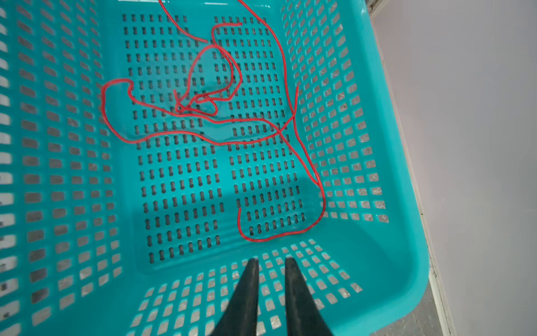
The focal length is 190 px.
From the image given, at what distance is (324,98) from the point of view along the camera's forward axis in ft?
0.635

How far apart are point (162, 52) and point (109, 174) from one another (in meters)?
0.136

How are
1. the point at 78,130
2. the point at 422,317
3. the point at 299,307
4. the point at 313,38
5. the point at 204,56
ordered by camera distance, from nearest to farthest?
the point at 299,307, the point at 78,130, the point at 313,38, the point at 204,56, the point at 422,317

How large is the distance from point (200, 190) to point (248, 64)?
153 millimetres

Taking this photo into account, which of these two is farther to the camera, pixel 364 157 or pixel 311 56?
pixel 311 56

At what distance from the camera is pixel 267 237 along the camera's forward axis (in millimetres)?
206

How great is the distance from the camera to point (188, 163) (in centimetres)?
20.3

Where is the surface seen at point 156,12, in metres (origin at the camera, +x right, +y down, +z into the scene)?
(-0.133, -0.161, 0.216)

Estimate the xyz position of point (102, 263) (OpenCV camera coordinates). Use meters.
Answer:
(-0.132, 0.074, 0.147)

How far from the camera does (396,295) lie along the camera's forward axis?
127mm

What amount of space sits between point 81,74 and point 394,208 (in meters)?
0.273

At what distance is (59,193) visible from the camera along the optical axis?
126 millimetres

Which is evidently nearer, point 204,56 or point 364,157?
point 364,157

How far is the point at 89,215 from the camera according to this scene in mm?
144

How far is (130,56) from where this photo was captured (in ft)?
0.667

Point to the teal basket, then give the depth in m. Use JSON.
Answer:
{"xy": [392, 262], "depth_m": 0.144}

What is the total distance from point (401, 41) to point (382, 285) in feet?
1.132

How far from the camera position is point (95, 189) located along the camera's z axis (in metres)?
0.153

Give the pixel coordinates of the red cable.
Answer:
(105, 101)
